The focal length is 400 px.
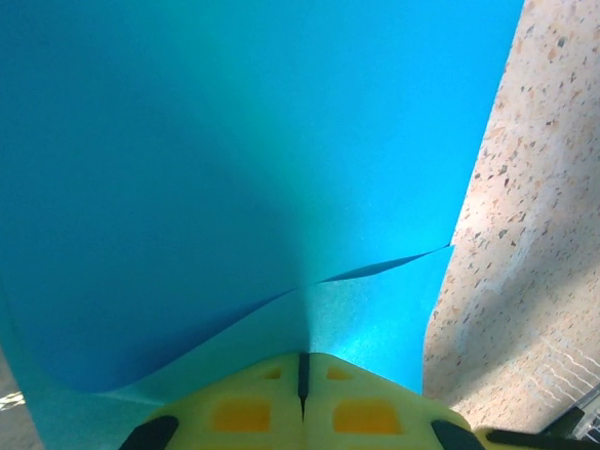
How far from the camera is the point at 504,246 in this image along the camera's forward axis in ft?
0.421

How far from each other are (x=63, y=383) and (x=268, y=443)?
33 millimetres

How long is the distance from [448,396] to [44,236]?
0.168m

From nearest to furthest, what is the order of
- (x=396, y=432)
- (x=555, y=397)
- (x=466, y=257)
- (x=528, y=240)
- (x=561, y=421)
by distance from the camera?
(x=396, y=432)
(x=466, y=257)
(x=528, y=240)
(x=555, y=397)
(x=561, y=421)

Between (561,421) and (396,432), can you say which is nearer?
(396,432)

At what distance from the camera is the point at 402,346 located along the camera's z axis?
120mm

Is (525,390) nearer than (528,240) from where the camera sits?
No

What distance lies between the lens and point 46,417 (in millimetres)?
62

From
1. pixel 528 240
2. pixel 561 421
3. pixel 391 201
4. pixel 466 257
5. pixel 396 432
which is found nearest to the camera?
pixel 396 432

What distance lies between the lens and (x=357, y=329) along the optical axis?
0.329 feet

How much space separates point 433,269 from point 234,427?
6.6 centimetres

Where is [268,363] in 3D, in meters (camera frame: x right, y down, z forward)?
(-0.007, 0.029, 0.083)

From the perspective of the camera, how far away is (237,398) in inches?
2.77

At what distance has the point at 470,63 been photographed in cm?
7.9

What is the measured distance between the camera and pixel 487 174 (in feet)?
0.335

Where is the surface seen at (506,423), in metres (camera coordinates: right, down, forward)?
(0.139, 0.134, 0.265)

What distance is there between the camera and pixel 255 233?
0.226 ft

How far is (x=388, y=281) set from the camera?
0.320 feet

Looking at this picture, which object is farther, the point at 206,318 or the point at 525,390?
the point at 525,390

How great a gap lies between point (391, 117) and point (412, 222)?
0.094 feet

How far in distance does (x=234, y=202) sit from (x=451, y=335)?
0.353 ft

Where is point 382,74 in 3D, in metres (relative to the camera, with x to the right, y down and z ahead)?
(0.014, -0.025, 0.067)

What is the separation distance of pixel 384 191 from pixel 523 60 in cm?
4.5
